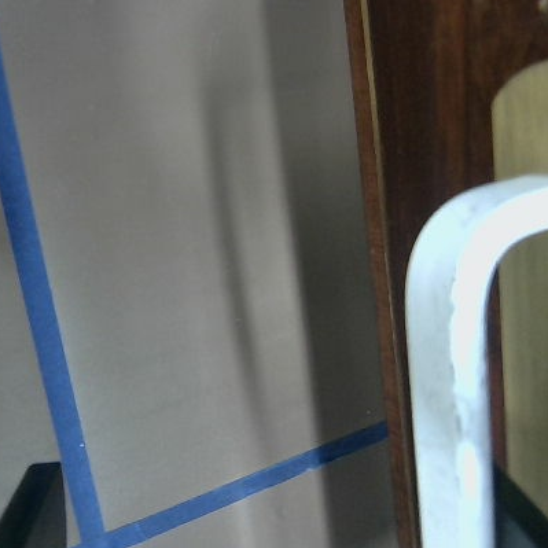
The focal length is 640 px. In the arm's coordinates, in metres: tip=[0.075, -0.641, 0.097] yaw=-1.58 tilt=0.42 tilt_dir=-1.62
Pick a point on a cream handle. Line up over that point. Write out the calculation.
Cream handle: pixel (448, 366)
Going straight down, the gripper lands at: (132, 361)
Gap right in the picture ≈ 0.022 m
Gap up in the picture ≈ 0.037 m
Picture right, in the arm's axes = (cos(yaw), sin(yaw)) = (cos(-1.58), sin(-1.58)) = (-0.009, -1.000)
Picture up, in the arm's axes = (-sin(yaw), cos(yaw)) = (1.000, -0.009)
Move = gap right × picture right + gap up × picture up = 0.022 × (-0.009, -1.000) + 0.037 × (1.000, -0.009) = (0.037, -0.022) m
Goal = tip + move = (0.075, -0.641) + (0.037, -0.022) = (0.112, -0.663) m
Length of the move = √(0.037² + (-0.022)²) = 0.043 m
Lined up before the move (within 0.02 m)? 0.043 ≥ 0.02, so no
